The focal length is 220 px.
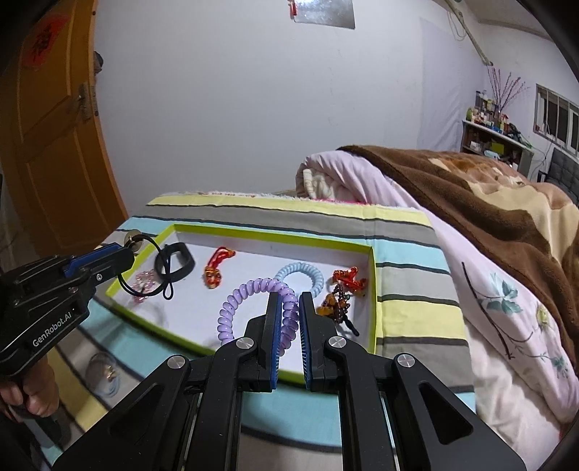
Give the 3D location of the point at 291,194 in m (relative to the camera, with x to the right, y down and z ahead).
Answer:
(0.023, -0.316, 1.413)

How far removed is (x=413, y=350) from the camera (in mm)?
160

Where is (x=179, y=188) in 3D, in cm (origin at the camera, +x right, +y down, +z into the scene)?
(-64.6, -32.7, 118.9)

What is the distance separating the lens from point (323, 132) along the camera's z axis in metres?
1.22

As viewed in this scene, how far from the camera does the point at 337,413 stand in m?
0.13

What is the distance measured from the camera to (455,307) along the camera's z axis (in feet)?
0.62

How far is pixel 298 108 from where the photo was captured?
110.2 cm

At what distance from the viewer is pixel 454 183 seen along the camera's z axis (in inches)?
17.52

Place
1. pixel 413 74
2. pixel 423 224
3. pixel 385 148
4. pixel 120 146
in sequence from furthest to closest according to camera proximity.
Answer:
pixel 413 74 > pixel 120 146 > pixel 385 148 > pixel 423 224

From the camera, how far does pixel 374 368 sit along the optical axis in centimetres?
6.3

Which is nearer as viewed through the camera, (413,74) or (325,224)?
(325,224)

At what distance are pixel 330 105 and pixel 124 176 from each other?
1.30 meters

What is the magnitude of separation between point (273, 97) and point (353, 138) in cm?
57.9

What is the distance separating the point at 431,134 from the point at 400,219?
1707mm

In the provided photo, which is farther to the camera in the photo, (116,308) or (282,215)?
(282,215)

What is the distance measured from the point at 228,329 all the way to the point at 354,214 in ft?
0.92

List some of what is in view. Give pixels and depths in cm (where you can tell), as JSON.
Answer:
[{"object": "black band", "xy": [178, 266]}, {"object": "orange door", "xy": [46, 127]}, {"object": "pink chain", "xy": [144, 280]}, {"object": "striped cloth", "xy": [409, 254], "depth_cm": 26.1}, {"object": "purple spiral hair tie", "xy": [246, 300]}, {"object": "brown blanket", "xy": [489, 203]}]

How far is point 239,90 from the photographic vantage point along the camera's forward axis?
0.96 metres
